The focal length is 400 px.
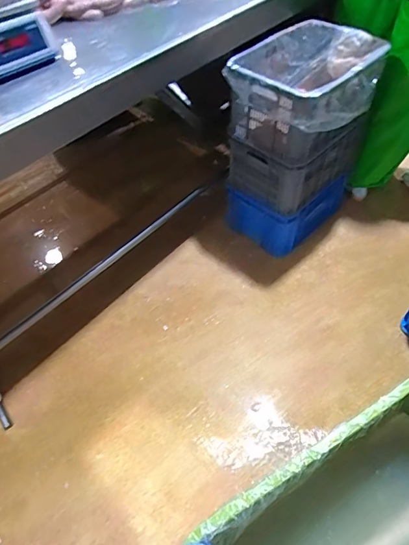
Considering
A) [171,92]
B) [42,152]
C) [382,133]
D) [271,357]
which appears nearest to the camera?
[42,152]

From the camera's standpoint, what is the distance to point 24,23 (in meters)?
1.054

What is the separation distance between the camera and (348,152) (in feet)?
5.514

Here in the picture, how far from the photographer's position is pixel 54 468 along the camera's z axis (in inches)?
50.36

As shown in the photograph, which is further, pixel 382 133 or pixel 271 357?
pixel 382 133

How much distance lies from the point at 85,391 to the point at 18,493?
14.03 inches

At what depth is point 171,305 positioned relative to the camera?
166.7cm

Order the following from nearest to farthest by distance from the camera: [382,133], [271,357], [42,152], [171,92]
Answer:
[42,152] → [271,357] → [382,133] → [171,92]

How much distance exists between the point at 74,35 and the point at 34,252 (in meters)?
1.036

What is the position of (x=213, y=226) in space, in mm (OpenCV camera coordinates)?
(42, -220, 1932)

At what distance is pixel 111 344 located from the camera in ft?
5.101

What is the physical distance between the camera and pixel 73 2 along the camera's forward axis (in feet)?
4.219

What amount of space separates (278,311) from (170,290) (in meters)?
0.462

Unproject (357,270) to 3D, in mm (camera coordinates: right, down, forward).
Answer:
(659, -10, 1734)

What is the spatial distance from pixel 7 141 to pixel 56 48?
1.329 feet

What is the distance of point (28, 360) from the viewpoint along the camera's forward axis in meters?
1.450

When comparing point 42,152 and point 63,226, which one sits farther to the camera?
point 63,226

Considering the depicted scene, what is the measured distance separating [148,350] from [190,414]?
0.973 feet

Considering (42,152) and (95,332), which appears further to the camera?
(95,332)

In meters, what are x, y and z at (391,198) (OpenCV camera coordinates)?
(0.965, -0.380, 2.072)

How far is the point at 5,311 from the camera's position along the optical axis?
173.8 centimetres

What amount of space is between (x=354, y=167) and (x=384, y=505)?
1493mm

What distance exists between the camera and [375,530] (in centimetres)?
70.5
